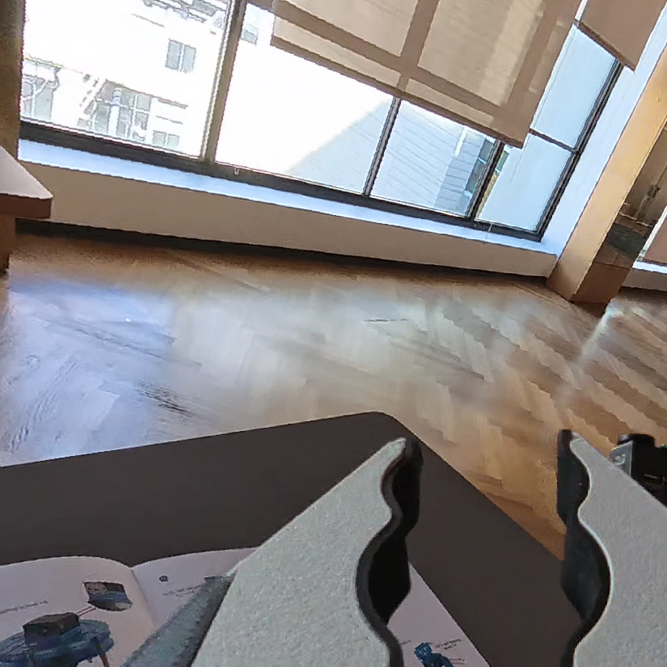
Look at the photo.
Which of these is closer to the viewer: the spot at pixel (123,55) or the spot at pixel (603,610)?
The spot at pixel (603,610) is nearer.
camera to the spot at pixel (94,495) distance pls
I need it in m.
Its depth is about 0.51 m.
Guess how far the spot at pixel (259,87) is from the lens. I need it in m.
The spot at pixel (259,87) sits about 4.16 m away.
How far off is the spot at pixel (432,36) from whoever took this picture (m)?
The depth is 4.43 m.
